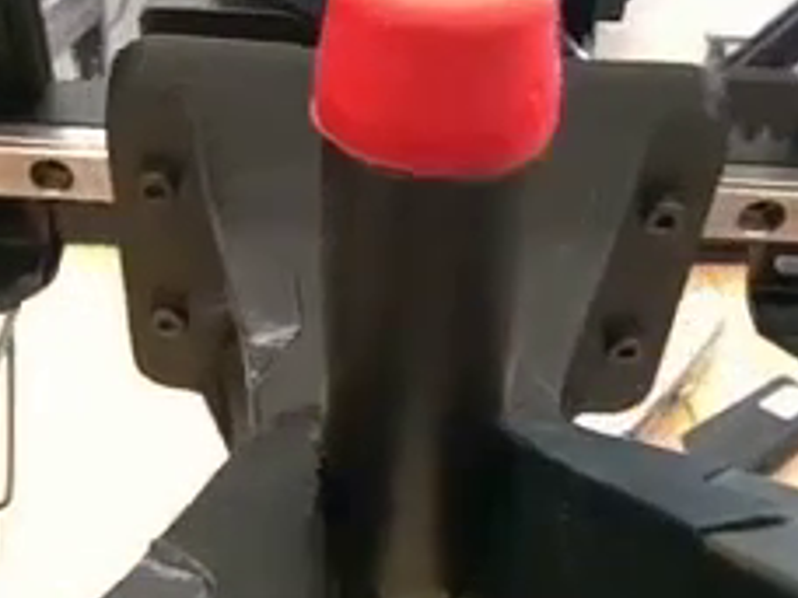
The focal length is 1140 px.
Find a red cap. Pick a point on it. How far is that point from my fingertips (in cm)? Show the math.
Where the fingertips would meet: pixel (415, 468), depth ≈ 11.0 cm
Red cap: pixel (432, 43), depth ≈ 6.9 cm
Forward = object depth − fingertip depth = 6.9 − 11.0 = -4.1 cm
Right of the fingertips ≈ -0.3 cm
Down from the fingertips ≈ -3.3 cm
Distance = √(forward² + right² + down²) = √((-4.1)² + (-0.3)² + (-3.3)²) = 5.3 cm
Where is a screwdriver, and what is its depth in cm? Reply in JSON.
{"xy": [404, 295], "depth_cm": 7.9}
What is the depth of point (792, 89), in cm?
16.1
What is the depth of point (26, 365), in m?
0.54
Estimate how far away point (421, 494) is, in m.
0.09
